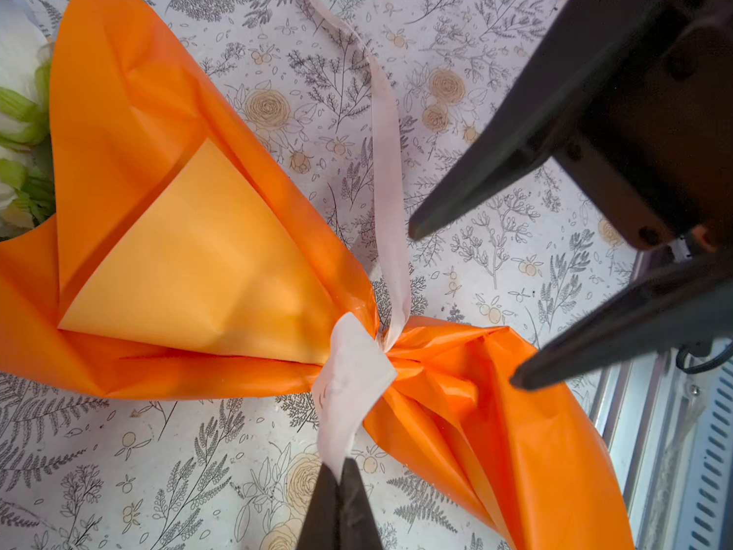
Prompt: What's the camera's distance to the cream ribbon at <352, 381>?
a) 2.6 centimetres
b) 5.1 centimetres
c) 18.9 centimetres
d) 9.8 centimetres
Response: d) 9.8 centimetres

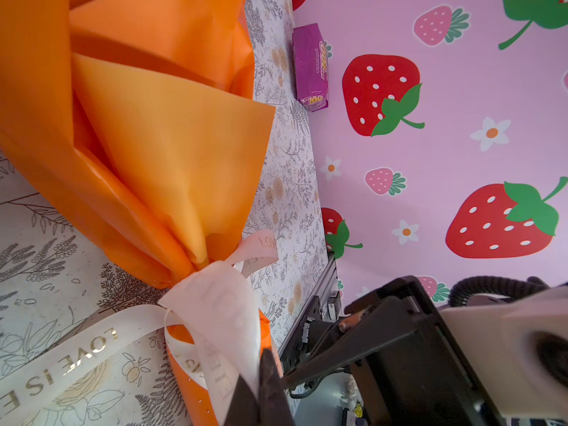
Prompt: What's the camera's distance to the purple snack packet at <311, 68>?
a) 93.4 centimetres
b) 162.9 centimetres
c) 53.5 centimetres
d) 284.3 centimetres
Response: c) 53.5 centimetres

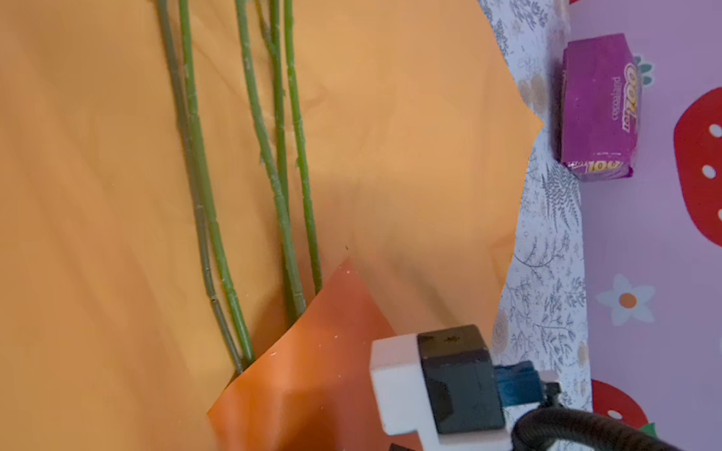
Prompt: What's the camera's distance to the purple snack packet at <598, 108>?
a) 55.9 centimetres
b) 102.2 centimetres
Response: a) 55.9 centimetres

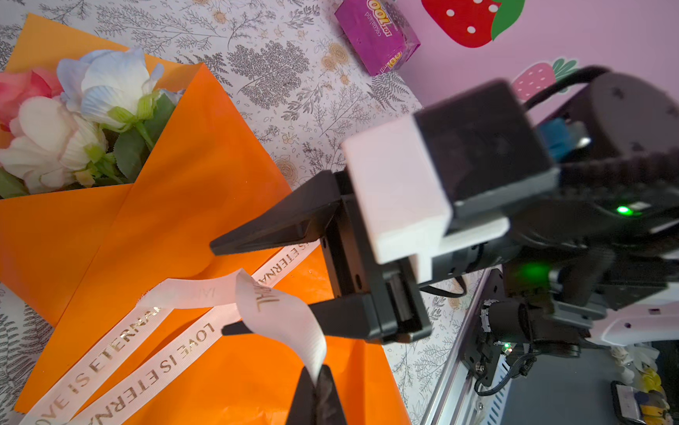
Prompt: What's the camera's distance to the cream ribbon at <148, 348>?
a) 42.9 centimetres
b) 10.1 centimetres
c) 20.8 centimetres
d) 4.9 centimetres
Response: c) 20.8 centimetres

